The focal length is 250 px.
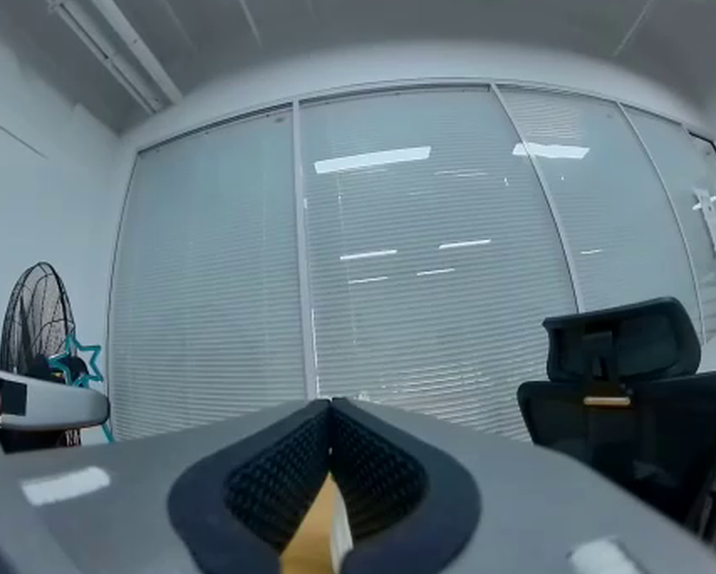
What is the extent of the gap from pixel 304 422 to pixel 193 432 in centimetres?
3.9

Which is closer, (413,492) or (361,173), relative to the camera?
(413,492)

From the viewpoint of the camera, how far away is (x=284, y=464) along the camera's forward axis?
0.073m

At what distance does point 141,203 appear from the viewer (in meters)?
1.114

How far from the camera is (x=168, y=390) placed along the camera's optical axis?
3.004 feet

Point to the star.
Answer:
(79,363)

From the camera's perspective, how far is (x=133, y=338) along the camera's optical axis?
3.177 feet

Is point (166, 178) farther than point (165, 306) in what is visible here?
Yes

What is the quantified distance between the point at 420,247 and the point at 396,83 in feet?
3.179

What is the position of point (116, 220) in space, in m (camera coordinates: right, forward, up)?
(-1.415, 1.084, 0.380)

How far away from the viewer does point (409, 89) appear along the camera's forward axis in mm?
1177

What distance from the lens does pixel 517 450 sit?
64mm

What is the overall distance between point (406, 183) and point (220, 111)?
3.932 ft

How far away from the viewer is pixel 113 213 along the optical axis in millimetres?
1097

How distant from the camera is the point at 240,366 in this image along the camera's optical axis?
3.055ft

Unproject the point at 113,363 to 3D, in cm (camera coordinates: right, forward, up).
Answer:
(-124.8, 94.6, -42.0)

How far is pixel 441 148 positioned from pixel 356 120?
17.69 inches

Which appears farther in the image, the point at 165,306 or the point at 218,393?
the point at 165,306
